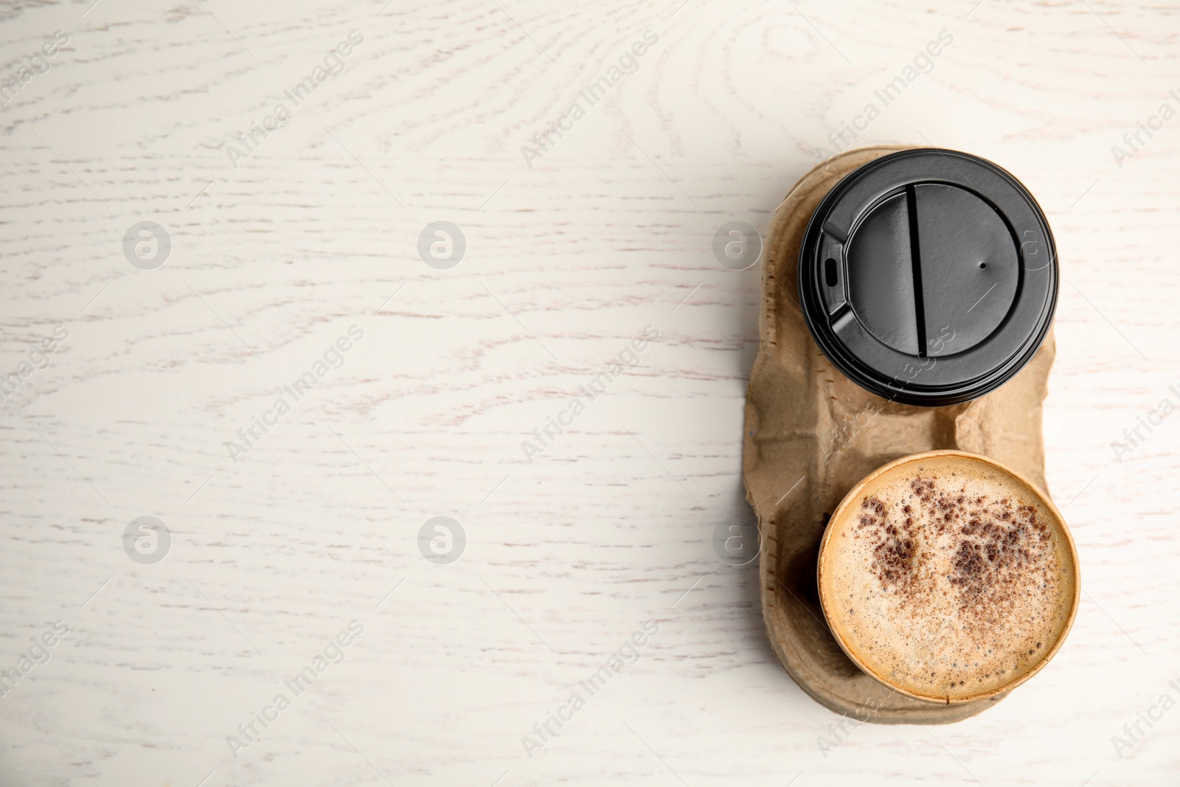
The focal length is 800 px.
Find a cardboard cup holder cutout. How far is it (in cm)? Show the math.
Location: (890, 389)
Edge pixels: (861, 719), (928, 147)
Span in pixels = sqrt((928 - 861)^2 + (719 - 147)^2) = 576 px
Physical span: about 20.3 cm
Depth = focal length * physical span / span in pixels = 800 * 20.3 / 576 = 28.2 cm
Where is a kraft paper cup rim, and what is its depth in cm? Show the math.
Location: (1002, 468)
Edge pixels: (820, 539), (1077, 605)
Span in pixels = sqrt((1077 - 820)^2 + (605 - 539)^2) = 265 px
Physical span: about 9.1 cm
Depth = focal length * physical span / span in pixels = 800 * 9.1 / 265 = 27.5 cm
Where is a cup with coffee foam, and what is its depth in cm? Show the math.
Location: (948, 576)
Edge pixels: (825, 536), (1073, 619)
Span in pixels = sqrt((1073 - 825)^2 + (619 - 536)^2) = 262 px
Physical span: about 9.2 cm
Depth = focal length * physical span / span in pixels = 800 * 9.2 / 262 = 28.1 cm
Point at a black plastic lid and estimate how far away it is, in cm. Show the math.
Location: (929, 277)
Edge pixels: (799, 261), (1056, 291)
Span in pixels = sqrt((1056 - 799)^2 + (291 - 261)^2) = 259 px
Physical span: about 9.0 cm
Depth = focal length * physical span / span in pixels = 800 * 9.0 / 259 = 27.8 cm
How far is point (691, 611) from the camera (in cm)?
34.6
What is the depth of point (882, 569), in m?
0.28
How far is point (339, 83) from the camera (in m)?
0.36
